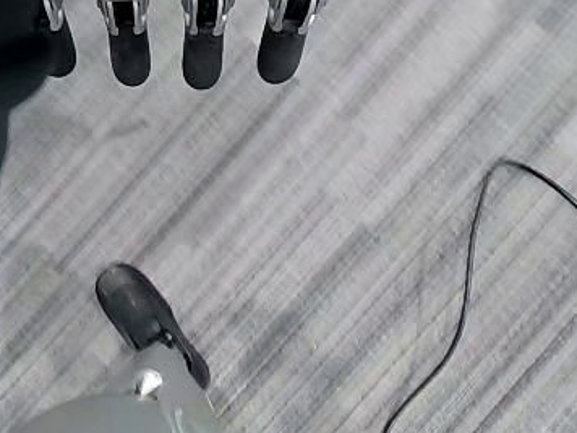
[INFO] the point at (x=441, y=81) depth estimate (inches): 26.4
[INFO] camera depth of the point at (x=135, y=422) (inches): 7.5
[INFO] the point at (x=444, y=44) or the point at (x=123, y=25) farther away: point at (x=444, y=44)
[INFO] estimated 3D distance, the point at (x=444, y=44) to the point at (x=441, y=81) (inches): 1.8
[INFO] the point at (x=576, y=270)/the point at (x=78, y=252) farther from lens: point at (x=576, y=270)
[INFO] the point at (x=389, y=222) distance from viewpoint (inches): 25.4
